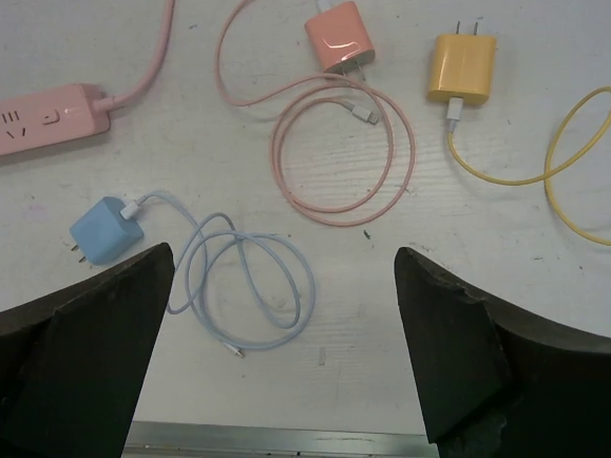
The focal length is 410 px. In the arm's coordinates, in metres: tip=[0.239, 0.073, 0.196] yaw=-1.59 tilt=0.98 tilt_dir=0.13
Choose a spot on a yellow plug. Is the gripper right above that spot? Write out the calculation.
Yellow plug: pixel (463, 67)
Where the gripper would land: (340, 250)
Offset right in the image ≈ 0.090 m
Offset up in the image ≈ 0.130 m
Image right, in the arm's axes = (cos(yaw), sin(yaw)) = (cos(-1.59), sin(-1.59)) = (-0.019, -1.000)
Image up, in the arm's axes = (-sin(yaw), cos(yaw)) = (1.000, -0.019)
Move = offset right × image right + offset up × image up = 0.090 × (-0.019, -1.000) + 0.130 × (1.000, -0.019) = (0.128, -0.092) m
New position = tip + move = (0.239, 0.073) + (0.128, -0.092) = (0.367, -0.019) m
Length of the move = √(0.128² + (-0.092)²) = 0.158 m
Lined up (within 0.02 m)? 0.158 ≥ 0.02, so no
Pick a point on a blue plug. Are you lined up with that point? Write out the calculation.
Blue plug: pixel (106, 232)
Where the gripper would land: (340, 250)
Offset right in the image ≈ -0.189 m
Offset up in the image ≈ 0.012 m
Image right, in the arm's axes = (cos(yaw), sin(yaw)) = (cos(-1.59), sin(-1.59)) = (-0.019, -1.000)
Image up, in the arm's axes = (-sin(yaw), cos(yaw)) = (1.000, -0.019)
Move = offset right × image right + offset up × image up = -0.189 × (-0.019, -1.000) + 0.012 × (1.000, -0.019) = (0.016, 0.189) m
New position = tip + move = (0.239, 0.073) + (0.016, 0.189) = (0.255, 0.262) m
Length of the move = √(0.016² + 0.189²) = 0.190 m
Lined up (within 0.02 m)? 0.190 ≥ 0.02, so no
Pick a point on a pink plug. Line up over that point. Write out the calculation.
Pink plug: pixel (339, 37)
Where the gripper would land: (340, 250)
Offset right in the image ≈ 0.002 m
Offset up in the image ≈ 0.158 m
Image right, in the arm's axes = (cos(yaw), sin(yaw)) = (cos(-1.59), sin(-1.59)) = (-0.019, -1.000)
Image up, in the arm's axes = (-sin(yaw), cos(yaw)) = (1.000, -0.019)
Move = offset right × image right + offset up × image up = 0.002 × (-0.019, -1.000) + 0.158 × (1.000, -0.019) = (0.158, -0.005) m
New position = tip + move = (0.239, 0.073) + (0.158, -0.005) = (0.397, 0.068) m
Length of the move = √(0.158² + (-0.005)²) = 0.158 m
Lined up already (within 0.02 m)? 0.158 ≥ 0.02, so no
